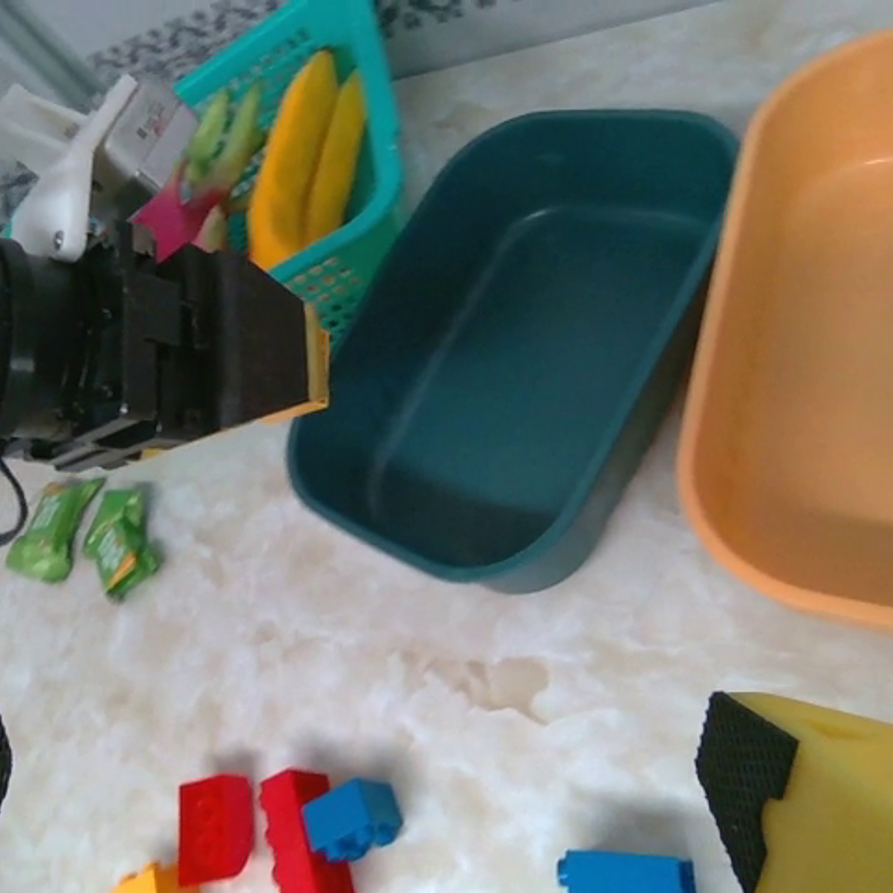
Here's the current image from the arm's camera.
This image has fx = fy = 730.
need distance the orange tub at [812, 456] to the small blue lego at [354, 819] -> 0.245 metres
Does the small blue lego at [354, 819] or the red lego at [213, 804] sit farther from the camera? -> the red lego
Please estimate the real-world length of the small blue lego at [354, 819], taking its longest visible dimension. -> 0.041 metres
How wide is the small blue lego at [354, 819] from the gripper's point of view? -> 0.029 metres
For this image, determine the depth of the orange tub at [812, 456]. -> 0.300 metres
